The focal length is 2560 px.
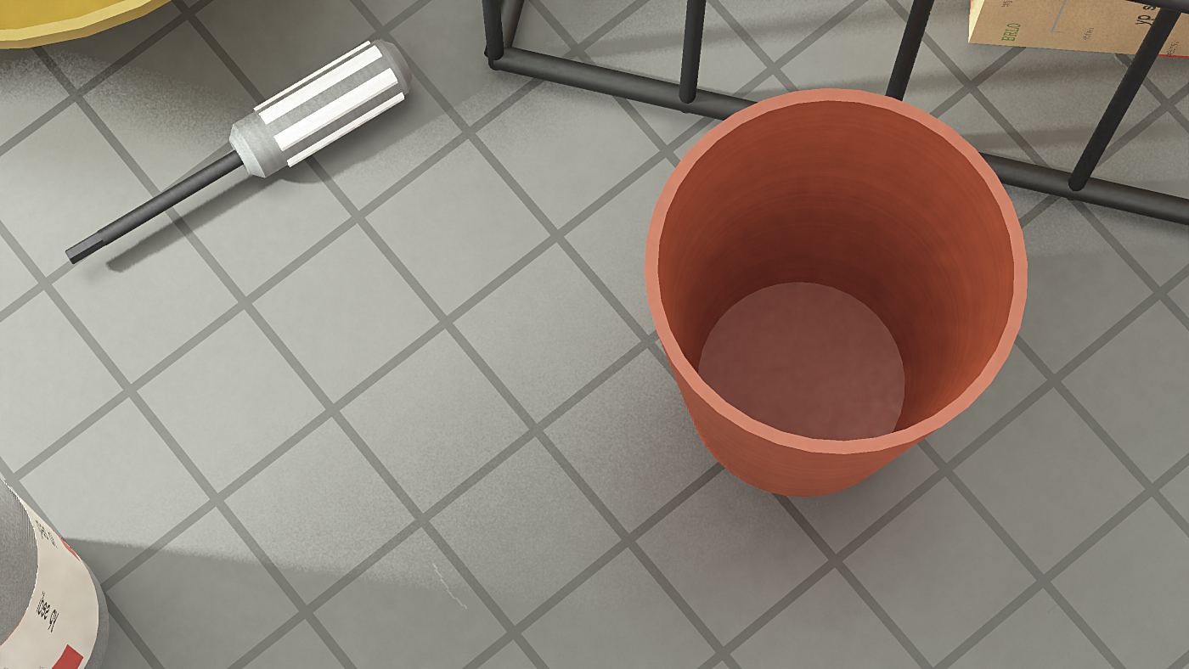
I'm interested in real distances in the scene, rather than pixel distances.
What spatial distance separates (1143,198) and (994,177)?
114 mm

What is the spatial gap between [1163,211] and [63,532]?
30.2cm

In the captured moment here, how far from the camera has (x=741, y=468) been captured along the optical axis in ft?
2.110

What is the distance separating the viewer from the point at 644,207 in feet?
2.264

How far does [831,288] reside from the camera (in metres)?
0.680

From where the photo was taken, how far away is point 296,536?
2.183 feet

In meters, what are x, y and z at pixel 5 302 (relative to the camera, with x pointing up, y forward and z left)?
(0.008, 0.683, 0.157)

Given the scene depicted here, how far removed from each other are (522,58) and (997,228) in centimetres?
16.3

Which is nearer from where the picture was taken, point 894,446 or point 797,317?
point 894,446

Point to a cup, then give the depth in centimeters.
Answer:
(831, 284), 67.8 centimeters

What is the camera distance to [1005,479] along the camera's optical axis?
67.0 cm

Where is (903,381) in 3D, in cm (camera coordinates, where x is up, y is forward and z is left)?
(-1.2, 67.3, -8.1)

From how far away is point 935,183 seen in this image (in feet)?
1.980

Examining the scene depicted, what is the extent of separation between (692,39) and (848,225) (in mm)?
61

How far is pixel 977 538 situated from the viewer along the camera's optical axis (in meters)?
0.665

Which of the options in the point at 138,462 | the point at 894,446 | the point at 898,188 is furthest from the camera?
the point at 138,462

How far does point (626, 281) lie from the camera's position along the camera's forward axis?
0.684 m

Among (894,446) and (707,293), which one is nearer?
(894,446)
